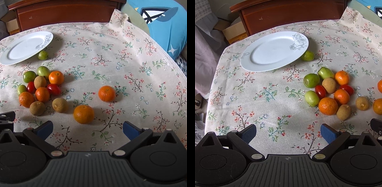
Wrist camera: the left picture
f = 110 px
Tell me how far into the scene the floral cloth @ (132, 65) sits, measured from the camera.

Its depth is about 0.287 meters.

Based on this photo, what's the distance between the white plate @ (26, 48) and the floral cloth @ (132, 65)?

About 0.350 meters, straight-line.

Next: the white plate @ (26, 48) or the point at (58, 93), which is closer to the camera?

I'd say the point at (58, 93).

If you measured straight from the point at (70, 15) to the point at (48, 115) with a ruler, what would you get?

They're about 0.419 meters apart.

